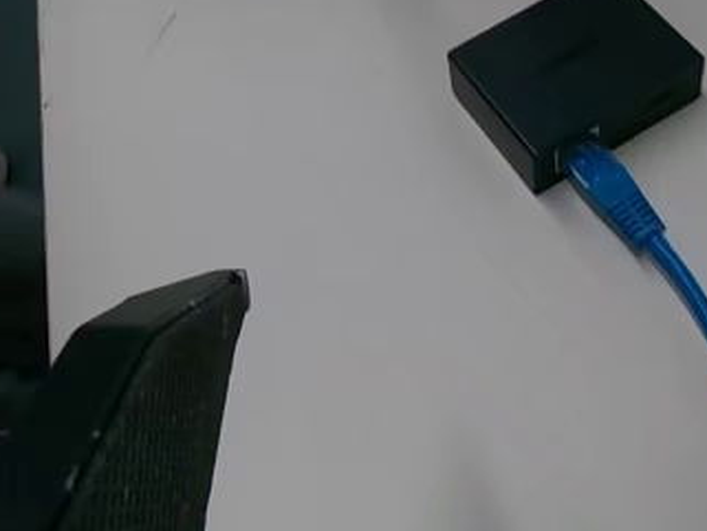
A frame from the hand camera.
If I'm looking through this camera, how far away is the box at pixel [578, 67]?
22.4 cm

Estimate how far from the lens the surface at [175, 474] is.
7.9 cm

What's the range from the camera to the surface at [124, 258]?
25.5 cm

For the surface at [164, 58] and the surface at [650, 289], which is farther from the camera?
The surface at [164, 58]

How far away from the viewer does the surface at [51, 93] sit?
29.3 cm

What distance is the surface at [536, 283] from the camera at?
21.5 cm

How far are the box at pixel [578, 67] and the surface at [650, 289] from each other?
6.3 cm

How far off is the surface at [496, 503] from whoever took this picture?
19.2 cm

